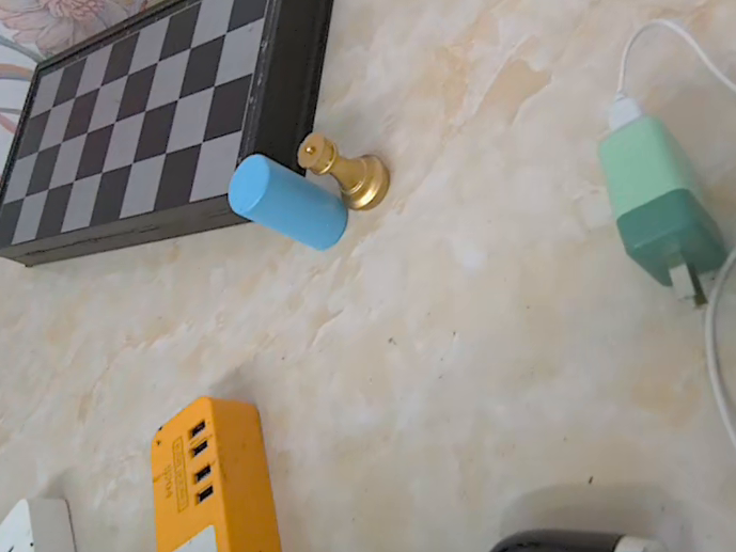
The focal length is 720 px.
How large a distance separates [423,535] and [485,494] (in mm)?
34

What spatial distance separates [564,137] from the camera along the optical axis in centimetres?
31.4

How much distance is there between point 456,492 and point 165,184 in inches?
10.18

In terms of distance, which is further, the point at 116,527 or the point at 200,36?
the point at 200,36

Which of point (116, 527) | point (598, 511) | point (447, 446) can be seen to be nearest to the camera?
point (598, 511)

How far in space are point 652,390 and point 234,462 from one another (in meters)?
0.206

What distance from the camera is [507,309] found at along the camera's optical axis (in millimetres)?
310

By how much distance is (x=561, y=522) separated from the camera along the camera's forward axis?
26.9cm

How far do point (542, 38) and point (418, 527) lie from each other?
0.219 metres

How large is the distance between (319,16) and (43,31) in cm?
28.6

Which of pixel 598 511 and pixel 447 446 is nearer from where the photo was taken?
pixel 598 511

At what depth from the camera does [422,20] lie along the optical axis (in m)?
0.399

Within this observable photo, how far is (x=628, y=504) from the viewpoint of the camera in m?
0.253

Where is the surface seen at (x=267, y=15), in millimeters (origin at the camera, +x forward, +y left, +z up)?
(434, 57, 147)

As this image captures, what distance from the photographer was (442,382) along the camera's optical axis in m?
0.323

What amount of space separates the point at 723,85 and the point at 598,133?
0.180 feet

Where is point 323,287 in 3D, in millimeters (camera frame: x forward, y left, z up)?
(393, 21, -4)

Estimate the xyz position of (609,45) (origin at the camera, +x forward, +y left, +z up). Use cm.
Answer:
(31.0, -11.1, 9.9)

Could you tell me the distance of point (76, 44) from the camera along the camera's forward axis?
61.5 cm

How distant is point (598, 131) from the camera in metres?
0.302

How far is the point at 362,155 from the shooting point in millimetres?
400

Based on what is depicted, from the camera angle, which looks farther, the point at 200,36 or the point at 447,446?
the point at 200,36

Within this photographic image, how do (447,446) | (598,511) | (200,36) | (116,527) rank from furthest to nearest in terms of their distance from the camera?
(200,36)
(116,527)
(447,446)
(598,511)
